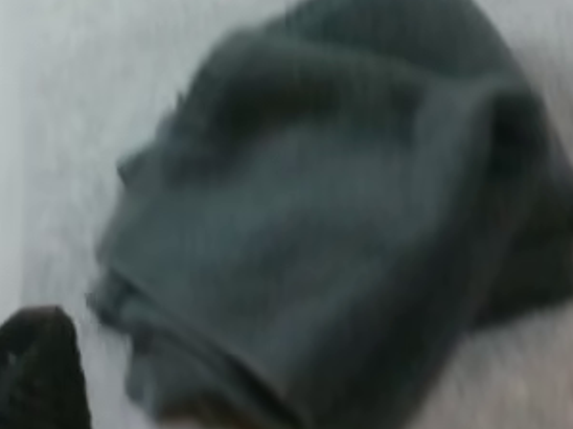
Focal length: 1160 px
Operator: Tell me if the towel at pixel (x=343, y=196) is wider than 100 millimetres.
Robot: Yep.
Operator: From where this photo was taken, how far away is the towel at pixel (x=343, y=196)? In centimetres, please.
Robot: Close to 39.7 centimetres.
